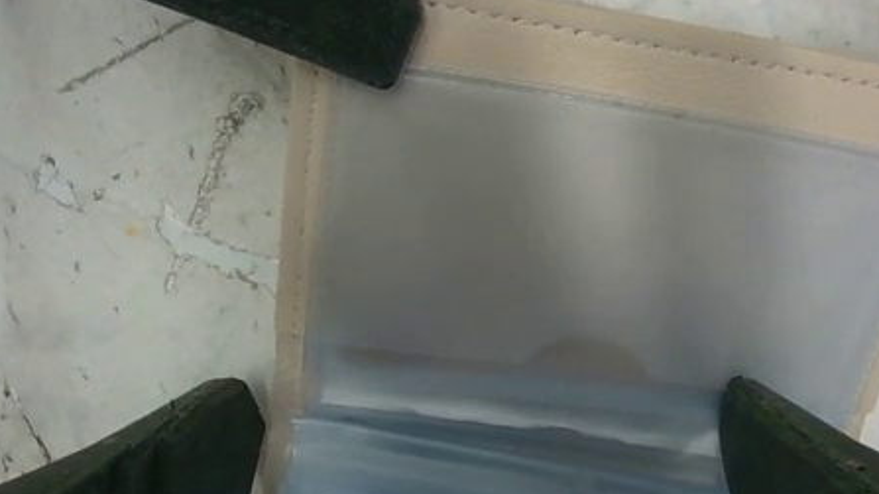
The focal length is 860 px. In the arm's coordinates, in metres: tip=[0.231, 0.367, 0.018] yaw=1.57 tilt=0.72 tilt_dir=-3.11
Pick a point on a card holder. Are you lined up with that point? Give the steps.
Card holder: at (616, 219)
Spot straight below the gripper: (485, 389)
Offset right in the image ≈ 0.023 m
Offset up in the image ≈ 0.030 m
Image right, in the arm's axes = (cos(yaw), sin(yaw)) = (cos(1.57), sin(1.57)) = (0.001, 1.000)
Image up, in the arm's axes = (-sin(yaw), cos(yaw)) = (-1.000, 0.001)
Move = offset right * image right + offset up * image up = 0.023 * (0.001, 1.000) + 0.030 * (-1.000, 0.001) = (-0.030, 0.023) m
New position = tip + move = (0.231, 0.367) + (-0.030, 0.023) = (0.201, 0.390) m
Distance to move = sqrt((-0.030)^2 + 0.023^2) = 0.038 m
Lined up (within 0.02 m)? 0.038 >= 0.02, so no
